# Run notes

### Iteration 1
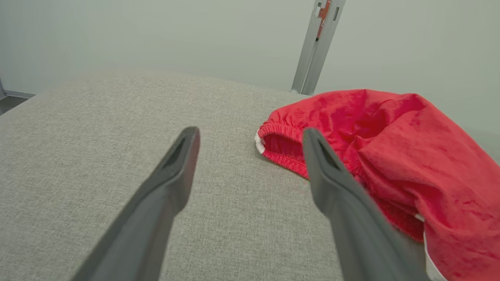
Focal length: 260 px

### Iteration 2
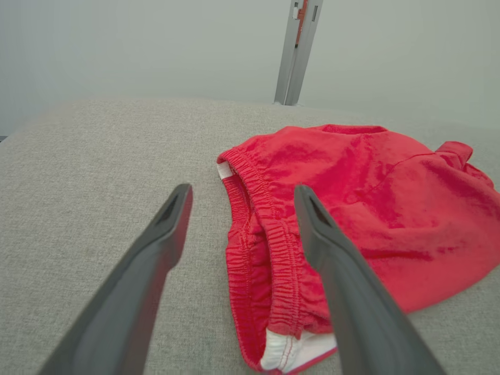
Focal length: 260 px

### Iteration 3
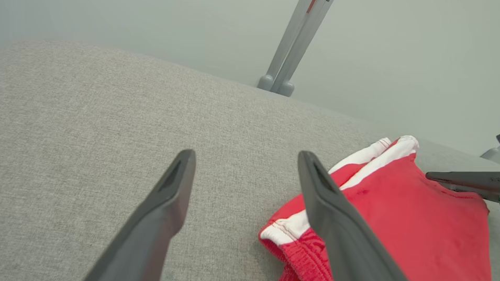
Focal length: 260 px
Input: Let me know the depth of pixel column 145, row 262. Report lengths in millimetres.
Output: 63 millimeters
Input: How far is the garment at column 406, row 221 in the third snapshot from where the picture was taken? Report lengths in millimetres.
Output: 271 millimeters
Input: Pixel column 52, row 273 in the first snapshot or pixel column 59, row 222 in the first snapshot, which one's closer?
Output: Pixel column 52, row 273 in the first snapshot
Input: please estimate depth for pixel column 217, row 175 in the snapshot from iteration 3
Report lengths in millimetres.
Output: 249 millimeters
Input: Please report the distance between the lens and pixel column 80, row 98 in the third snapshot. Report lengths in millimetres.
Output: 263 millimeters
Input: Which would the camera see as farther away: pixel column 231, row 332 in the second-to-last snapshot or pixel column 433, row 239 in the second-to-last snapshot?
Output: Pixel column 433, row 239 in the second-to-last snapshot
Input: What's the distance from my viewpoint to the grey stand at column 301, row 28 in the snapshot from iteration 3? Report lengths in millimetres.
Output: 651 millimeters
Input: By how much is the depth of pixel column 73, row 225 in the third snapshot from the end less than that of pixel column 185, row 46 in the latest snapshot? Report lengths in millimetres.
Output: 457 millimeters
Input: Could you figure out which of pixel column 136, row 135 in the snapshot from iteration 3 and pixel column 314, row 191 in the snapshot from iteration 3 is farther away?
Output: Pixel column 136, row 135 in the snapshot from iteration 3
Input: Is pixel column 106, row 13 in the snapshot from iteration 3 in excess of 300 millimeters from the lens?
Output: Yes
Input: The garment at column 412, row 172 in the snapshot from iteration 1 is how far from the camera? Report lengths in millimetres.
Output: 221 millimeters
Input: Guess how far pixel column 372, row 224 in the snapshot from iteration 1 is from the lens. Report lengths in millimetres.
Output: 65 millimeters
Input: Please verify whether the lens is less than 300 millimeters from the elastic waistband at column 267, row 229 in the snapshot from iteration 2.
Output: Yes
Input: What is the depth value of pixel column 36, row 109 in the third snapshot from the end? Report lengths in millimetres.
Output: 320 millimeters
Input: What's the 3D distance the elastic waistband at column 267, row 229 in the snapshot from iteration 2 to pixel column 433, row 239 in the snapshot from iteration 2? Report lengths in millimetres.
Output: 134 millimeters
